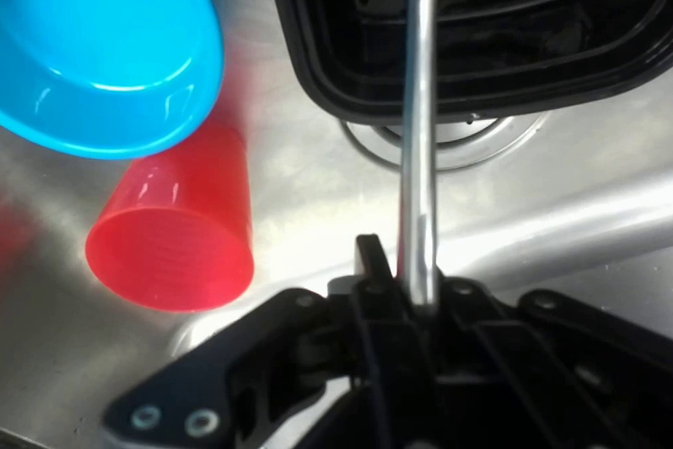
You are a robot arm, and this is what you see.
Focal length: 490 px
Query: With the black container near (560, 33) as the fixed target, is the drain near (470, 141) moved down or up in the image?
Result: Up.
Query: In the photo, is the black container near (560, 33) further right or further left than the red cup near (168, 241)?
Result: Right.
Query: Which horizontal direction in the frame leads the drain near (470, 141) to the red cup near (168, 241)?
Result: Left.
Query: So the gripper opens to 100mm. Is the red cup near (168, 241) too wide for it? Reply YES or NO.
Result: NO.
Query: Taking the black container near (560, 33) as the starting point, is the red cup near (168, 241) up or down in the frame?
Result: Down.
